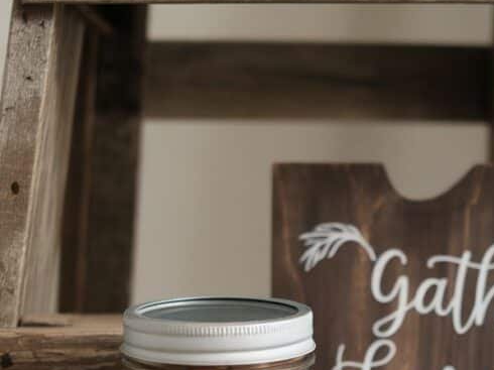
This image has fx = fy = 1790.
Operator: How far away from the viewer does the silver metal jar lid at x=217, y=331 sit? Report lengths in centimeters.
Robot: 73.6 centimeters.
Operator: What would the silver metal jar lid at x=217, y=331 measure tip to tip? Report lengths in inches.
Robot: 3.1 inches.
